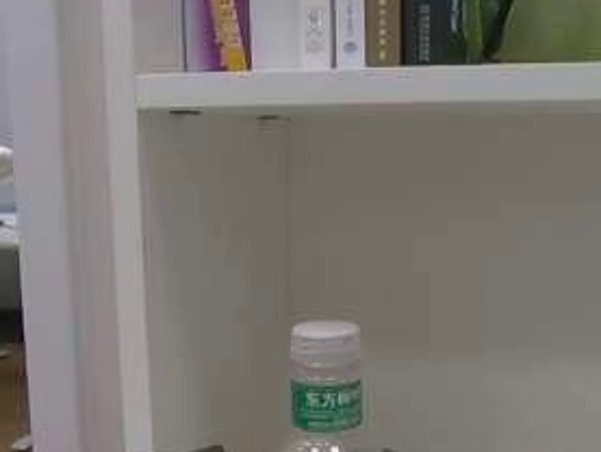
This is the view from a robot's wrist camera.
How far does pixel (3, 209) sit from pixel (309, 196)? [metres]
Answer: About 2.854 meters
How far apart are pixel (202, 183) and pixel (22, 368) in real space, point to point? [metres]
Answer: About 3.809 meters
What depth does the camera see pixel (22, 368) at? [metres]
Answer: About 4.092 meters
